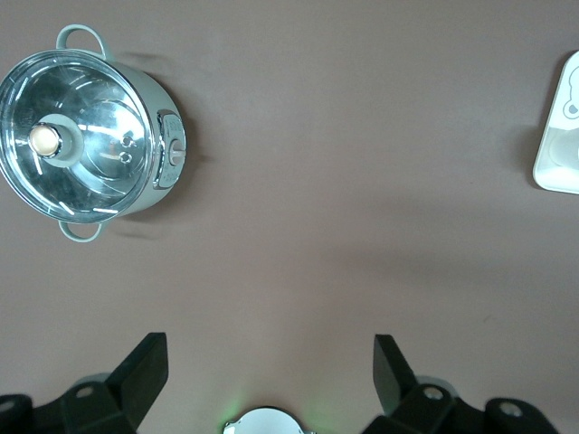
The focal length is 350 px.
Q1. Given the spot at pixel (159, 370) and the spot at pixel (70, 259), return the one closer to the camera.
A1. Between the spot at pixel (159, 370) and the spot at pixel (70, 259), the one closer to the camera is the spot at pixel (159, 370).

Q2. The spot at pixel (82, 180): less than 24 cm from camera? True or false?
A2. False.

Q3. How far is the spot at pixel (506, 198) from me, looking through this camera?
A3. From where the picture was taken, the spot at pixel (506, 198) is about 59.7 cm away.

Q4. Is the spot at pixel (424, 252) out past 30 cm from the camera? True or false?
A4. True.

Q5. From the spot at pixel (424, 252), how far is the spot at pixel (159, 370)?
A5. A straight line from the spot at pixel (424, 252) to the spot at pixel (159, 370) would be 56.4 cm long.

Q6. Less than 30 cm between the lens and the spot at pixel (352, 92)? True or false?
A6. False.

